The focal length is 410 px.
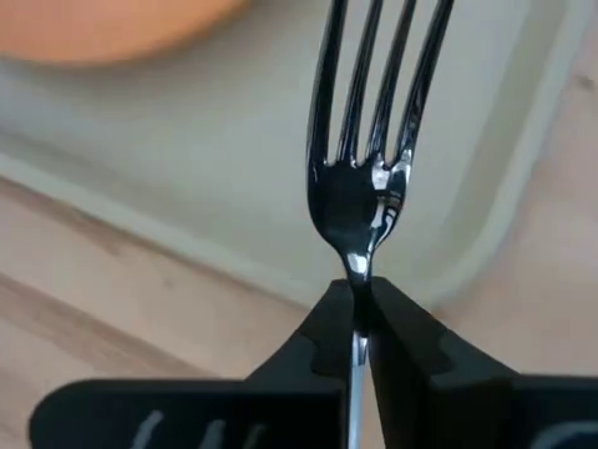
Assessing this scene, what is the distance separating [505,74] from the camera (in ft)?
0.618

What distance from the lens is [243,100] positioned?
20.4cm

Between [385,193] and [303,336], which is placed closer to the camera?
[303,336]

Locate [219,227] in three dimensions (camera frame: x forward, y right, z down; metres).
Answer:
(0.201, -0.039, 0.002)

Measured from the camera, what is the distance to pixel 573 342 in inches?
7.10

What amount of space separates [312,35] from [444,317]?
5.98 inches

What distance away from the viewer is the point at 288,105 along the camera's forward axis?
0.201 metres

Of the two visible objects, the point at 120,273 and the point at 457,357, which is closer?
the point at 457,357

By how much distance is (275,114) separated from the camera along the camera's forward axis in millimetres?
202

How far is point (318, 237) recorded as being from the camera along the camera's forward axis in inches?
7.70

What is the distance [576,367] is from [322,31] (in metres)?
0.200

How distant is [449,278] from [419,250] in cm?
1.9

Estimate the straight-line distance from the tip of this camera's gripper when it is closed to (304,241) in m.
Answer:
0.089

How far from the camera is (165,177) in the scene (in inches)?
8.15

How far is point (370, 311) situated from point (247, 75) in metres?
0.156

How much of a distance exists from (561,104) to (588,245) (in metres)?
0.067

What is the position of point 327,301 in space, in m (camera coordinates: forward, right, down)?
(0.090, 0.006, 0.017)

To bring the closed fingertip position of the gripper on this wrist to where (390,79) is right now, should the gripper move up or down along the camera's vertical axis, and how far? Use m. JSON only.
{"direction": "up", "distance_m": 0.058}

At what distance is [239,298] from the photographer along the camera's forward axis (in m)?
0.200

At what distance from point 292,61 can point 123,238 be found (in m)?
0.124

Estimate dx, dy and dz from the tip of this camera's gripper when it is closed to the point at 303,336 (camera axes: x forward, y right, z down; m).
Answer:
(-0.037, -0.013, 0.001)

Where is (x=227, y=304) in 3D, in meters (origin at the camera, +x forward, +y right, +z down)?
(0.201, -0.035, 0.040)

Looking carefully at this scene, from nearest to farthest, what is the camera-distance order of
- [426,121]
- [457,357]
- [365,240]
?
[457,357], [365,240], [426,121]

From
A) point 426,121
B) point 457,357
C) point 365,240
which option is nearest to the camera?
point 457,357

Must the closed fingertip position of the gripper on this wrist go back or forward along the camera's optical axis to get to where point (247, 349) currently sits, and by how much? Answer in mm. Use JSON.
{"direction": "forward", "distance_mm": 91}

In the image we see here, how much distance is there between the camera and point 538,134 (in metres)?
0.171

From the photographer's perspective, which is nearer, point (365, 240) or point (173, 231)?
point (365, 240)
